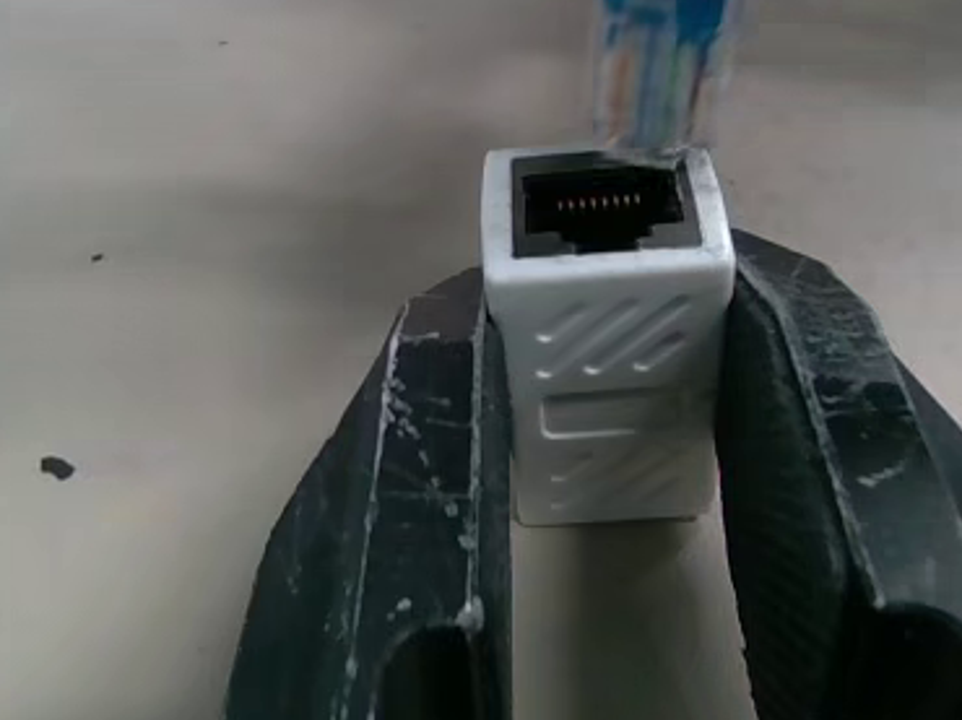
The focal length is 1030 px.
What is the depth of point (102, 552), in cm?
9.7
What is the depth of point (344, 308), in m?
0.12
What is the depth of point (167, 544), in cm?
9.8
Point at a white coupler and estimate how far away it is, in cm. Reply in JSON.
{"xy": [607, 334], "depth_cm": 8.4}
